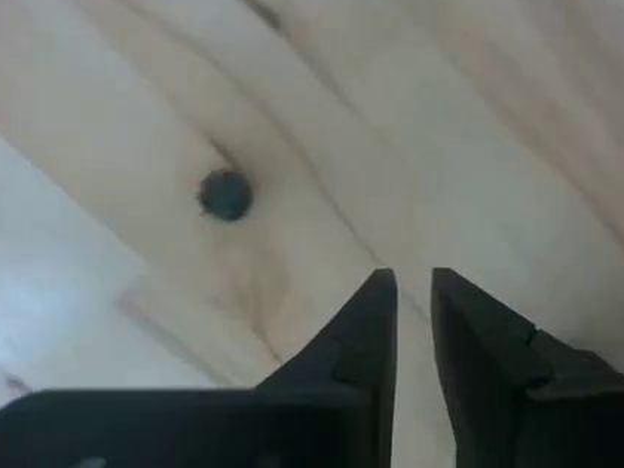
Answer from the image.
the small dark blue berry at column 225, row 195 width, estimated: 15mm.
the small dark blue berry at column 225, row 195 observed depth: 137mm.
